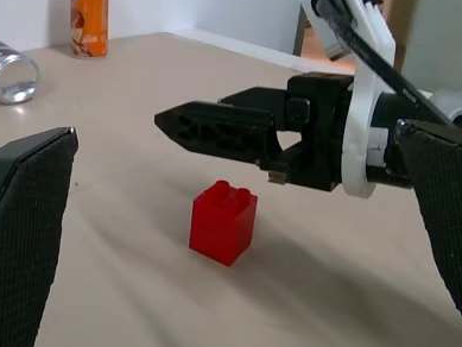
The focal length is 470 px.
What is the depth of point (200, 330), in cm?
25.0
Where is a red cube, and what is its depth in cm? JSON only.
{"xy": [223, 220], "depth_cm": 29.0}
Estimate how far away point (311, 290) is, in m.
0.287
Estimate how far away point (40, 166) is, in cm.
8.2
